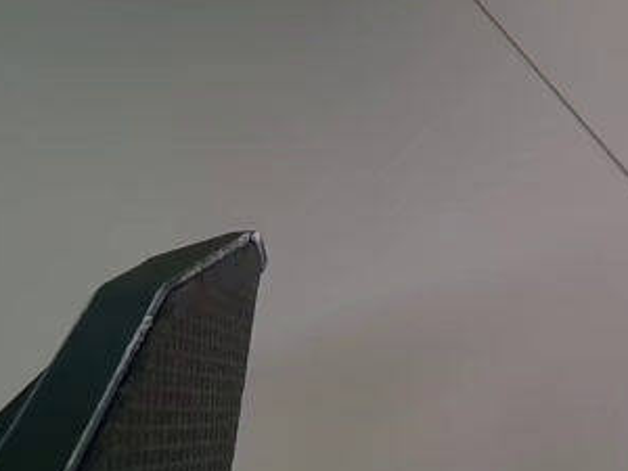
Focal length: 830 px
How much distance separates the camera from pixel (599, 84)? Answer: 12.0 in
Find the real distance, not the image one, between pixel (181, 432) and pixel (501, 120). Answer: 8.9 in
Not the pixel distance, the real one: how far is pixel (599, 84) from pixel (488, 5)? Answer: 2.1 in
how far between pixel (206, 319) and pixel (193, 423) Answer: 0.4 in
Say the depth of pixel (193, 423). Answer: 3.2 in
